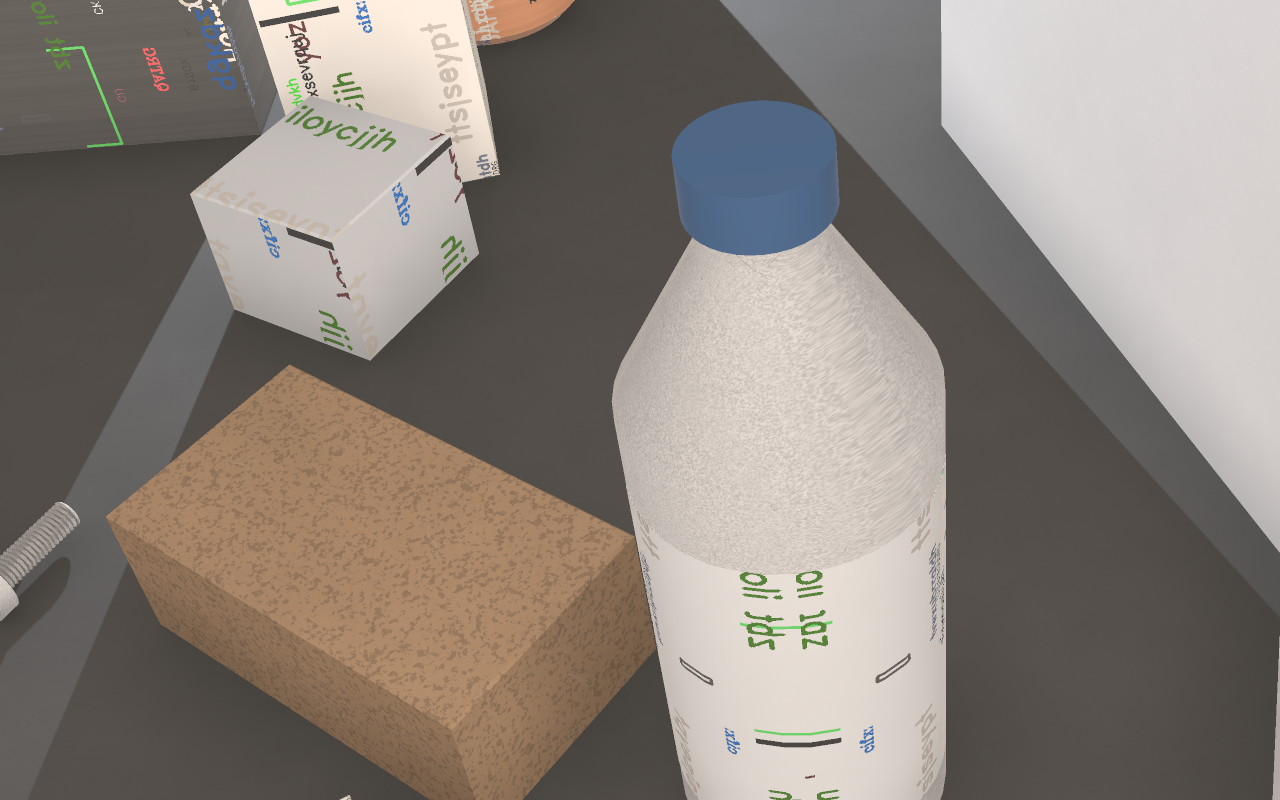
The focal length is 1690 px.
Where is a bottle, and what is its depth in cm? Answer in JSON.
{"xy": [787, 483], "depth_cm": 32.1}
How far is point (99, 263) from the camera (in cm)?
64.1
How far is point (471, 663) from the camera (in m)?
0.417
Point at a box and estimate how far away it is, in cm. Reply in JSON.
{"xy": [391, 588], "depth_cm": 43.8}
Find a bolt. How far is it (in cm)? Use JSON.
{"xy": [32, 551], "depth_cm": 51.8}
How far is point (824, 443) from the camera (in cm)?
32.0
